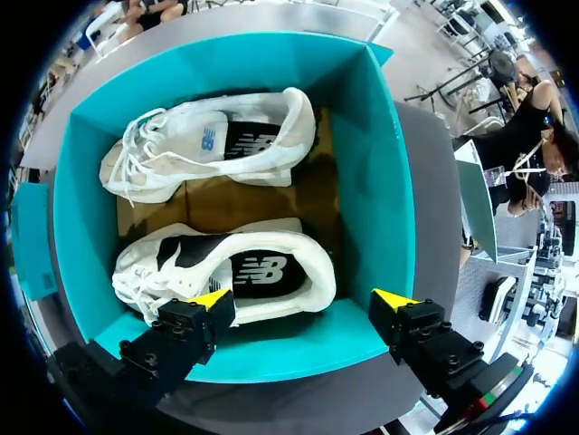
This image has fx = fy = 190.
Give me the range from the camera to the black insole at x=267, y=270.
0.20 m.
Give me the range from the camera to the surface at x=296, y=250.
0.15 m.
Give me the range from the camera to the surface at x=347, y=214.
0.23 m.
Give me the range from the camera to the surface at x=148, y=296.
0.13 m.
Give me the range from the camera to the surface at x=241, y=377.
0.11 m.
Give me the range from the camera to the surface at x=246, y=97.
0.15 m.
